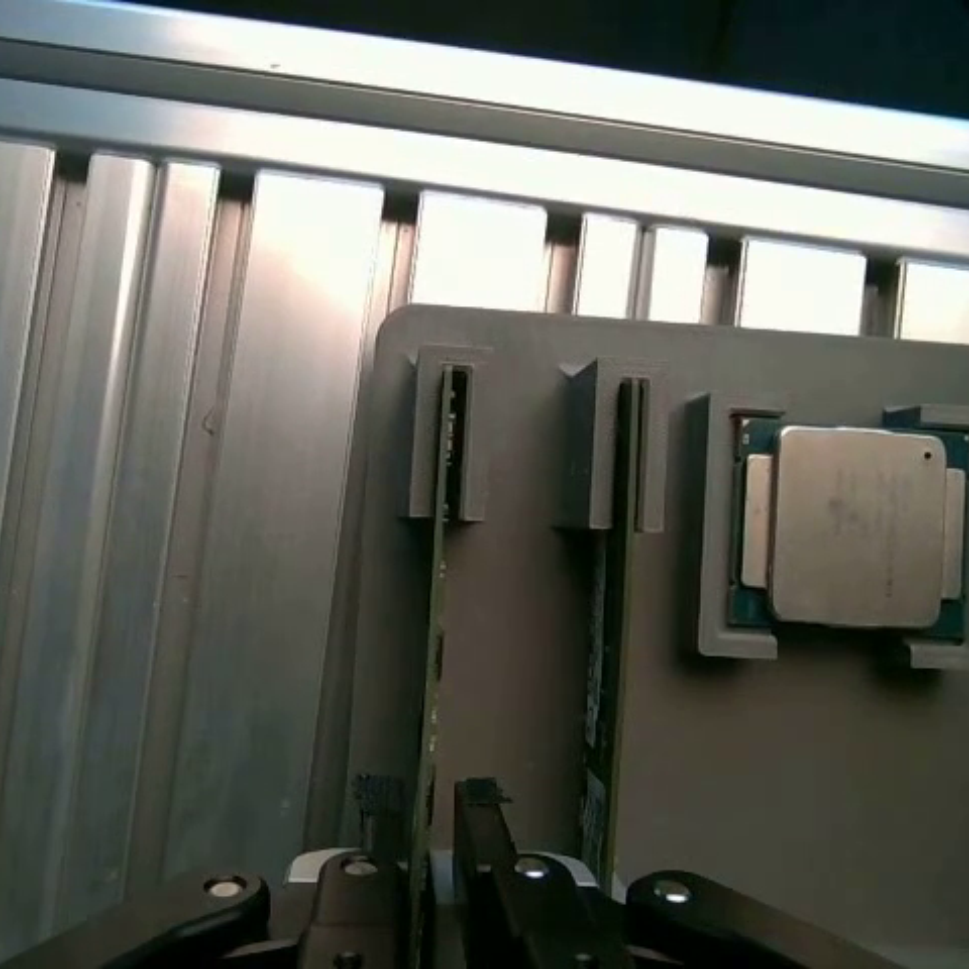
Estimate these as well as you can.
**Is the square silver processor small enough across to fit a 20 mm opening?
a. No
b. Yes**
a

